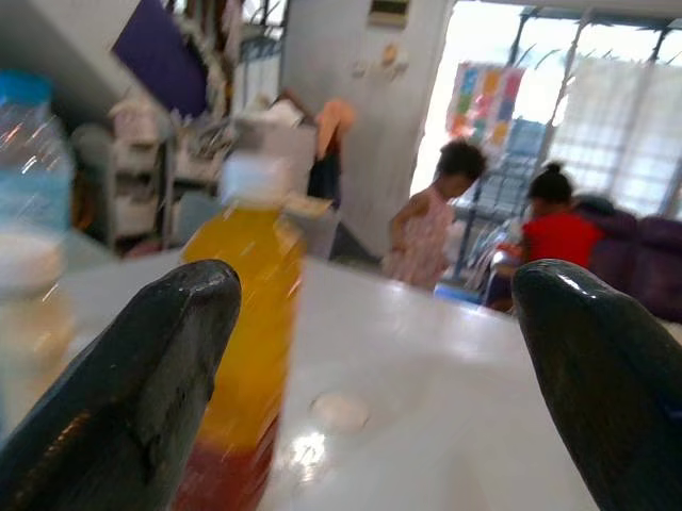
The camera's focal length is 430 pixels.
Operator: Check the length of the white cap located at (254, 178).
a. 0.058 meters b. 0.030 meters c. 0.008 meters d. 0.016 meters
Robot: b
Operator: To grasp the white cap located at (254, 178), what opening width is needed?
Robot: 0.021 meters.
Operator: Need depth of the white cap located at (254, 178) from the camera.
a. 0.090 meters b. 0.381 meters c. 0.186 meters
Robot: c
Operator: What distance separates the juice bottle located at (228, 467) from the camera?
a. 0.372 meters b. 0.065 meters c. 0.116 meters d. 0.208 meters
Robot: d
